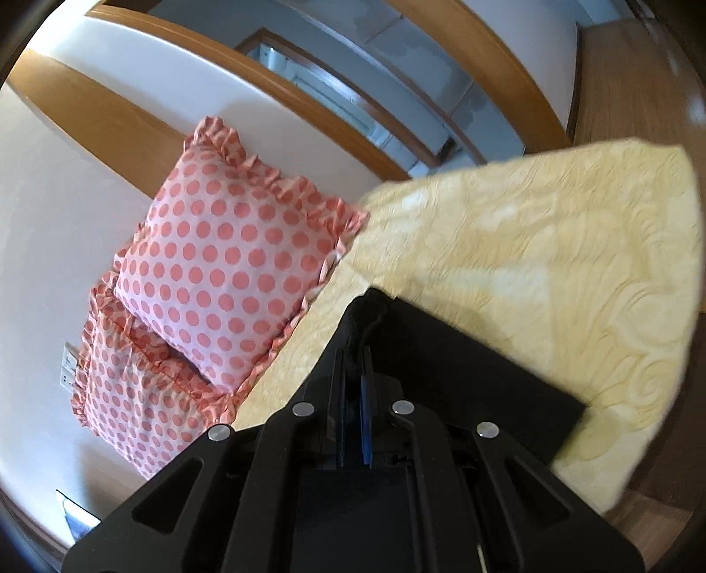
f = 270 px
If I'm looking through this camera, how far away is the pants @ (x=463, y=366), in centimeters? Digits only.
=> 13.3
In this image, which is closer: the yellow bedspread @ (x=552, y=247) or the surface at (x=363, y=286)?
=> yellow bedspread @ (x=552, y=247)
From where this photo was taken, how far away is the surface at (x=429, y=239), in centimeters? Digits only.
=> 24.5
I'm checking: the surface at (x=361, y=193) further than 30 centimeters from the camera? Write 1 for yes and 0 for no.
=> 1
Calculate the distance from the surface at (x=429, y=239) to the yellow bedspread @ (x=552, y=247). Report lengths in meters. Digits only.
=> 0.127
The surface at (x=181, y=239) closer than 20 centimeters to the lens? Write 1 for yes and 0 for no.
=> 0
